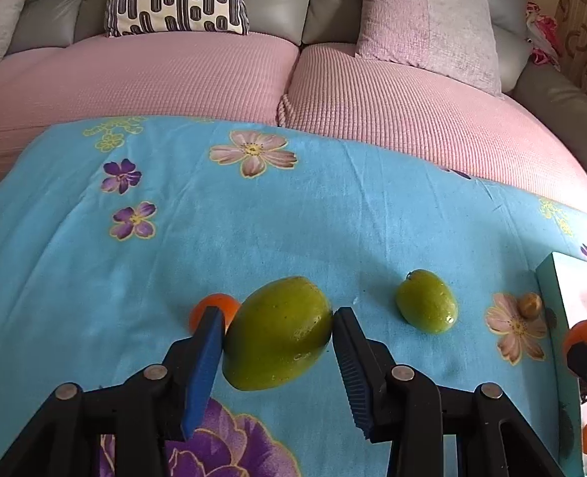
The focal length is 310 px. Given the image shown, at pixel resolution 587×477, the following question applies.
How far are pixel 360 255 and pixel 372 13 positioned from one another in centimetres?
65.6

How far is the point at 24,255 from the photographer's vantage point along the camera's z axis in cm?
18.6

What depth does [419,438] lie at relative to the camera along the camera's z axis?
0.06m

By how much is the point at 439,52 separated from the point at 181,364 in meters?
0.78

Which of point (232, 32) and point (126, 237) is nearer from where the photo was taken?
point (126, 237)

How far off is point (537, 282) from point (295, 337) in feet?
1.00

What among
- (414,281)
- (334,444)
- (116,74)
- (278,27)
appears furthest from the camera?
(278,27)

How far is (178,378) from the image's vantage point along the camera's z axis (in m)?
0.07

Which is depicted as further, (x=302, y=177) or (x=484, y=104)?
(x=484, y=104)

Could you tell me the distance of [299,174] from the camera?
29.9 cm

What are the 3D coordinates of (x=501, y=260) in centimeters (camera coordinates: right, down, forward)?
(21.8, 2.4, 26.9)

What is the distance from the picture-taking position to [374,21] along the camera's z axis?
22.70 inches

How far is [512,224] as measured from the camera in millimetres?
305

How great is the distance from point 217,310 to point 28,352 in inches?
6.40

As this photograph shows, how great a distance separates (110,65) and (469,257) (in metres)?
0.65

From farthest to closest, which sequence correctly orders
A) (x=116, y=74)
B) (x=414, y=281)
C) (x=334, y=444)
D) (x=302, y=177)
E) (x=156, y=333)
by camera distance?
(x=116, y=74) → (x=302, y=177) → (x=414, y=281) → (x=156, y=333) → (x=334, y=444)

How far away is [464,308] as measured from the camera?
22.9cm

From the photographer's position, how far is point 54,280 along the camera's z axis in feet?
0.60

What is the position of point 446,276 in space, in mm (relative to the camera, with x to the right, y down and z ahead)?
(135, 34, 246)

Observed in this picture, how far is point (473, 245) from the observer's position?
0.903 ft

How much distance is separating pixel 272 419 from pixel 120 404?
0.399ft

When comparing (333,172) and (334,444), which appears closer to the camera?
(334,444)

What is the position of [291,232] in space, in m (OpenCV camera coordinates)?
(-0.002, -0.005, 0.251)
